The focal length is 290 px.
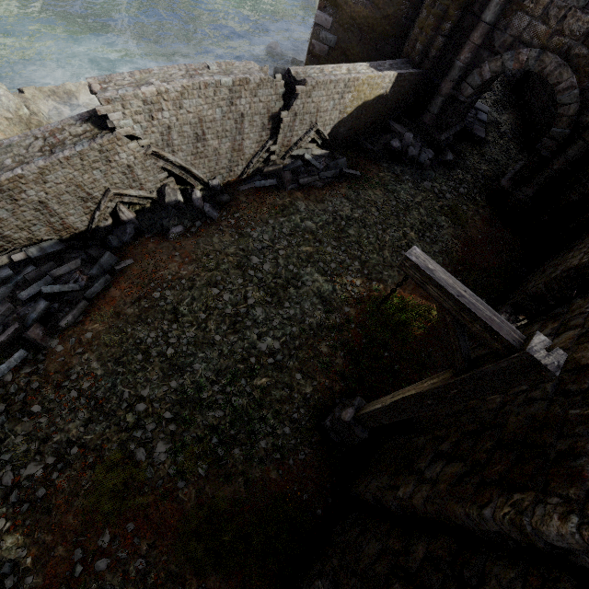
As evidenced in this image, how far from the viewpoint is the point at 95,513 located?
5066 mm

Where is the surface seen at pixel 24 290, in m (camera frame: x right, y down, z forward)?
(-5.90, -0.09, 6.44)

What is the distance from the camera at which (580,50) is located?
26.0 ft

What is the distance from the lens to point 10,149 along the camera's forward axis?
5961 millimetres

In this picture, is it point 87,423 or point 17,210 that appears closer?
point 87,423

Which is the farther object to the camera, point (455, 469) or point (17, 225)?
point (17, 225)

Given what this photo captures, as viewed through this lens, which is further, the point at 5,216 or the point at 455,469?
the point at 5,216

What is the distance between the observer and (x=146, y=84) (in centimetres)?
634

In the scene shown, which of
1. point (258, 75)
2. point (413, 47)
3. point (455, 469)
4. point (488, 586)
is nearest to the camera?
point (488, 586)

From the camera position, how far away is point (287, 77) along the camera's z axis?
826 cm

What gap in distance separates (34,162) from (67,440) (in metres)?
5.45

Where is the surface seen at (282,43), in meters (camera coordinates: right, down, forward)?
(-0.75, -16.29, 19.12)

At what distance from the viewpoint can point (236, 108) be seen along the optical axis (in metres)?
7.59

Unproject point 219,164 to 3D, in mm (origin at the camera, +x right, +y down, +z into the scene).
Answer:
(-2183, -3790, 8570)

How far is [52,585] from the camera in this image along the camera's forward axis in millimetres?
4602

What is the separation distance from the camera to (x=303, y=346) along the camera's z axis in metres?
7.12

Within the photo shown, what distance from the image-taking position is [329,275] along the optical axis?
820 centimetres

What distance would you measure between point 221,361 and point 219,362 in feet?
0.14

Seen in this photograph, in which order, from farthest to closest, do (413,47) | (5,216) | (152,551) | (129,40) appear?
(129,40) > (413,47) > (5,216) > (152,551)

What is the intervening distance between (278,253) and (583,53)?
9.78 meters

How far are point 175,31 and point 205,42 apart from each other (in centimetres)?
210

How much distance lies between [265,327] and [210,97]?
5.64m

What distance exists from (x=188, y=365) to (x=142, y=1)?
2589cm
